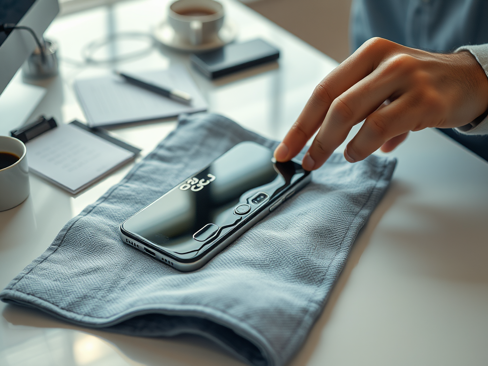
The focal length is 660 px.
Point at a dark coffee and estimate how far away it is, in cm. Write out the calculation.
Pixel: (196, 12)
Opposite edges: (175, 12), (215, 12)
Apparent span = 215 − 175 = 40 px
Actual span ≈ 6.7 cm
Distance from the camera = focal length × actual span / apparent span = 660 × 6.7 / 40 = 110.5 cm
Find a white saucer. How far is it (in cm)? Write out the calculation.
Pixel: (185, 45)
Opposite edges: (155, 38), (235, 37)
Apparent span = √((235 − 155)² + (38 − 37)²) = 80 px
Actual span ≈ 13.2 cm
Distance from the camera = focal length × actual span / apparent span = 660 × 13.2 / 80 = 108.9 cm
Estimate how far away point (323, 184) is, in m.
0.783
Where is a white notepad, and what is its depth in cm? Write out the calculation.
Pixel: (136, 98)
Opposite edges: (79, 101), (199, 93)
Apparent span = √((199 − 79)² + (101 − 93)²) = 120 px
Actual span ≈ 17.1 cm
Distance from the camera = focal length × actual span / apparent span = 660 × 17.1 / 120 = 94.1 cm
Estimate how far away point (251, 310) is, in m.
0.624
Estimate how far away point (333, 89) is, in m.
0.772
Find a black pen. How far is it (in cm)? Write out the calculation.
Pixel: (157, 88)
Opposite edges: (114, 71), (190, 100)
Apparent span = √((190 − 114)² + (100 − 71)²) = 81 px
Actual span ≈ 11.8 cm
Distance from the camera = focal length × actual span / apparent span = 660 × 11.8 / 81 = 96.1 cm
